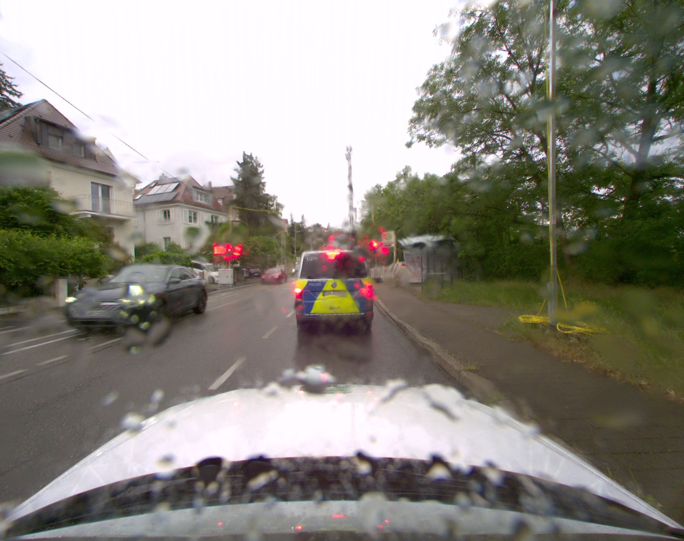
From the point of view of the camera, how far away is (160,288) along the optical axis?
7807 millimetres

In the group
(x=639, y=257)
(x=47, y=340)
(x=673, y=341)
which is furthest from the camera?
(x=639, y=257)

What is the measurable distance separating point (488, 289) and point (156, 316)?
37.4 ft

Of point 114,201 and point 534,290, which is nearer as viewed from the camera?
point 534,290

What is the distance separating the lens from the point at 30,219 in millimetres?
12800

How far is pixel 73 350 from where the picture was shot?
18.2 ft

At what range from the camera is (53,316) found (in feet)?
30.0

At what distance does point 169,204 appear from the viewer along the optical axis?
33.0 m

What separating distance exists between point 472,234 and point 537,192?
5831 mm

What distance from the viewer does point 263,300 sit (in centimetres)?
1448

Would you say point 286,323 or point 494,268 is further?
point 494,268

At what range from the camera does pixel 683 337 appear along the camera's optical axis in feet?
15.5

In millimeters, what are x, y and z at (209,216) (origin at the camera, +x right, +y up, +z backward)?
(-16633, 6639, -37800)

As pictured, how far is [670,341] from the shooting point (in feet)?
14.4

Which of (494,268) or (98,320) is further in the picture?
(494,268)

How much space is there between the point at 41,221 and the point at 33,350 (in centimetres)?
1170

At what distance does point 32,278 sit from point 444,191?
15.2m

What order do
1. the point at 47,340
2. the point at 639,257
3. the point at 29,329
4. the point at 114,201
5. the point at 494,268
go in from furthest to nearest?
the point at 114,201 > the point at 494,268 > the point at 639,257 > the point at 29,329 > the point at 47,340

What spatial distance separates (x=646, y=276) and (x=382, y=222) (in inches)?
983

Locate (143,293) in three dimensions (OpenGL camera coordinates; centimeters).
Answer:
(-485, -55, -731)

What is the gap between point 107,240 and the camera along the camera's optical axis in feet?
66.5

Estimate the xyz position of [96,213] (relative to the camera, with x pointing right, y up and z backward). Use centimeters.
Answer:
(-1638, 374, -1969)

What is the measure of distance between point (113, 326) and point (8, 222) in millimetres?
10842
